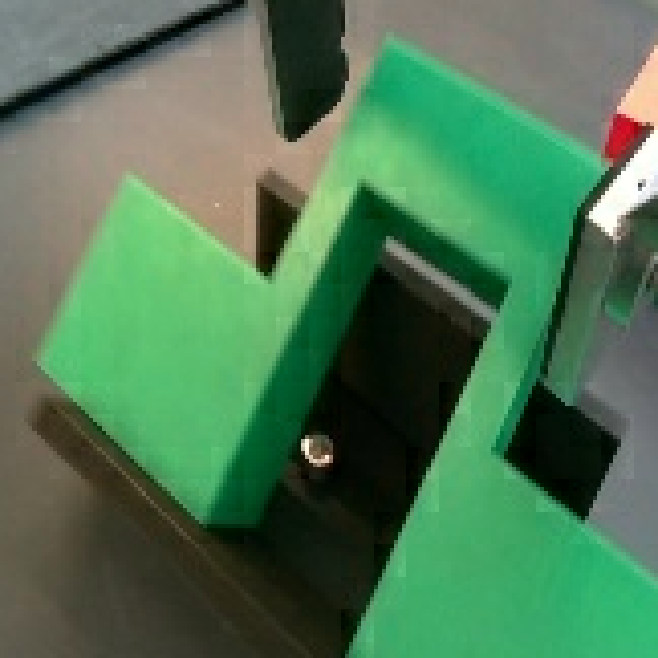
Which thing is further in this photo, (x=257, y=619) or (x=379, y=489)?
(x=379, y=489)

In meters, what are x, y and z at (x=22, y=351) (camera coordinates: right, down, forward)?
(-0.099, 0.006, 0.217)

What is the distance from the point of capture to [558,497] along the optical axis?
0.555 feet

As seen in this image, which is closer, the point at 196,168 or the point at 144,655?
the point at 144,655

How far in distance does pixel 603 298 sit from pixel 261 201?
11.4cm

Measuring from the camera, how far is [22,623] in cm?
16.6

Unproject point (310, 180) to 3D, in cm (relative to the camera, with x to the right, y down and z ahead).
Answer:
(-0.8, -5.0, 29.0)

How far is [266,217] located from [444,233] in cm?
7.4

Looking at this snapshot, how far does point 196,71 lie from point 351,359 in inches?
7.28

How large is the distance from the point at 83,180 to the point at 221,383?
150mm

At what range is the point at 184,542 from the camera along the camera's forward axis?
13.8 centimetres

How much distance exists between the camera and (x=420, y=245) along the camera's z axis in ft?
0.510

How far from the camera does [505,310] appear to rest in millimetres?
136

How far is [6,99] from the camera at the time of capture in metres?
0.288

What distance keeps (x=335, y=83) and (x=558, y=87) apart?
10.08 inches

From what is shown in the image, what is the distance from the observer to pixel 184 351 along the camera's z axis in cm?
16.0

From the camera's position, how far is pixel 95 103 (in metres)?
0.306

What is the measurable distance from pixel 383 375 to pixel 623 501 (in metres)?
0.088

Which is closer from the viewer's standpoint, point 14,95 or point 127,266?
point 127,266

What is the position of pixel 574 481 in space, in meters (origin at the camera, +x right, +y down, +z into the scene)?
(0.066, 0.031, 0.164)

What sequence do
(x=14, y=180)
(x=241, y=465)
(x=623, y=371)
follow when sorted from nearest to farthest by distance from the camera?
1. (x=241, y=465)
2. (x=623, y=371)
3. (x=14, y=180)

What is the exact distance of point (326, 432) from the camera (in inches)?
7.86

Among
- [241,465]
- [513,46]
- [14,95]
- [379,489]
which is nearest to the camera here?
[241,465]
